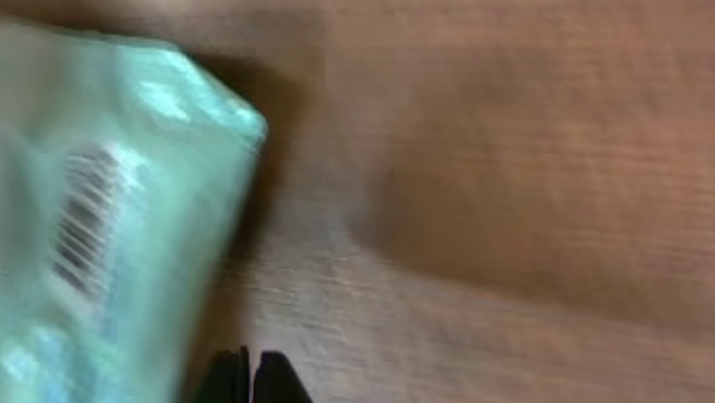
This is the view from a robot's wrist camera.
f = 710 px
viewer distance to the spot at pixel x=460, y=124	0.101 m
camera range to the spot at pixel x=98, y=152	0.101 m
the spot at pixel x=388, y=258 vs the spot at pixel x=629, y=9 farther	the spot at pixel x=388, y=258
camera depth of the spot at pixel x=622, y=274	0.102 m
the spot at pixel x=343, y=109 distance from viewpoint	0.106 m
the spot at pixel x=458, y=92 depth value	0.100 m
